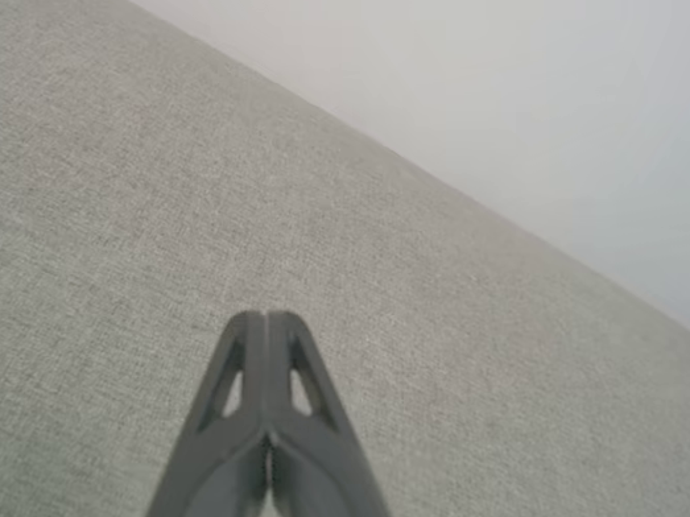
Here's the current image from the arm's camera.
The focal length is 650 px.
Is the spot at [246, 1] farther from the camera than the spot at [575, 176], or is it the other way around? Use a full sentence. Checking the spot at [246, 1] against the spot at [575, 176], the farther from the camera turns out to be the spot at [575, 176].
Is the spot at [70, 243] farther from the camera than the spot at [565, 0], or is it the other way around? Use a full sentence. Checking the spot at [70, 243] against the spot at [565, 0], the farther from the camera turns out to be the spot at [565, 0].
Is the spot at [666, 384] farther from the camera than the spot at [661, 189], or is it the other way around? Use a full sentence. Checking the spot at [666, 384] against the spot at [661, 189], the farther from the camera turns out to be the spot at [661, 189].
